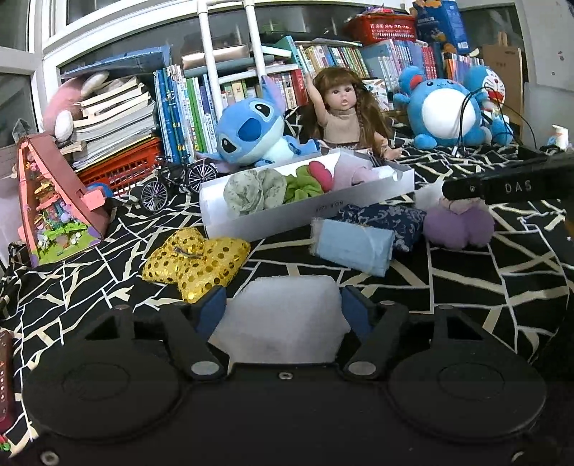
Okay, so there's the model bicycle seen at (x=176, y=179). Is the light blue roll seen at (x=352, y=244) farther from the camera than that, or closer?
=> closer
Looking at this image, is the light blue roll seen at (x=352, y=244) too wide for a gripper whose fingers open to 0.02 m?
=> yep
The model bicycle seen at (x=176, y=179): which way does the dark floral pouch seen at (x=387, y=218) have to move to get there, right or left?
=> left
Where the dark floral pouch seen at (x=387, y=218) currently is, that's where the light blue roll seen at (x=352, y=244) should go; what's the move in the camera's left/right, up/down and forward/back directions? Use metres. No need to be exact.
=> right by 0.04 m, then up by 0.02 m, then forward by 0.01 m
